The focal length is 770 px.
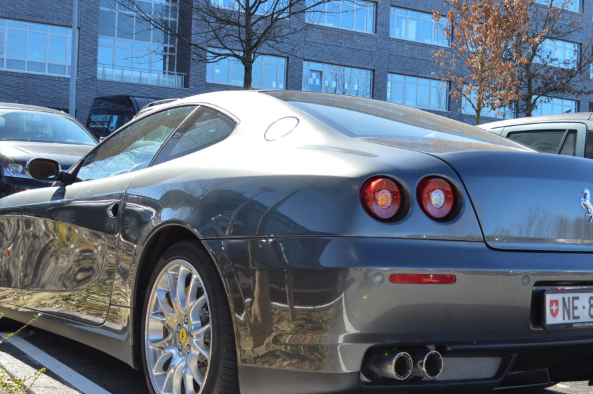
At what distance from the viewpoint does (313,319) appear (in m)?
2.56

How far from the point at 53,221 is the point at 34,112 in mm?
6424

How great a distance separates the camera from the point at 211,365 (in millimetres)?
2952

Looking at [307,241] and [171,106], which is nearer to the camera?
[307,241]

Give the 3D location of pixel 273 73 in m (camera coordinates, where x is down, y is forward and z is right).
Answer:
(-5.64, 35.61, -1.03)

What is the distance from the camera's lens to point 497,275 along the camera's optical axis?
8.59 ft

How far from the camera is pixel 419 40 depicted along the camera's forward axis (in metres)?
39.3

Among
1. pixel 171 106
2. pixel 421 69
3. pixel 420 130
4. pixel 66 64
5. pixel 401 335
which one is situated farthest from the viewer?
pixel 421 69

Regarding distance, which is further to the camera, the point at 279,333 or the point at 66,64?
the point at 66,64

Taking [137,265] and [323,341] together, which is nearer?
[323,341]

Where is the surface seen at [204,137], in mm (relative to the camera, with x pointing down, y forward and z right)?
(-269, 3539, -418)

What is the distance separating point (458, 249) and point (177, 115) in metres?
1.85

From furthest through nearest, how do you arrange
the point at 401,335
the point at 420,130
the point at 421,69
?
the point at 421,69
the point at 420,130
the point at 401,335

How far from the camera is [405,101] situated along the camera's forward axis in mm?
38895

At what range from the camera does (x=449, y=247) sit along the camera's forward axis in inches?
102

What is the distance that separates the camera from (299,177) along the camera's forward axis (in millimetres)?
2763

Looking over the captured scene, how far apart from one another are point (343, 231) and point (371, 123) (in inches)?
35.6

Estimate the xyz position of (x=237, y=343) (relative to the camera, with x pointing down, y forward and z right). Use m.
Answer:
(0.54, 2.83, -0.22)

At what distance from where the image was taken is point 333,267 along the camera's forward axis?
98.6 inches

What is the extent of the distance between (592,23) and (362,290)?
44002mm

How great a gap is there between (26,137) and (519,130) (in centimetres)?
622

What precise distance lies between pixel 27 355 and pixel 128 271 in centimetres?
146

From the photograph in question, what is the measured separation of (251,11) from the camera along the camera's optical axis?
18.2 meters
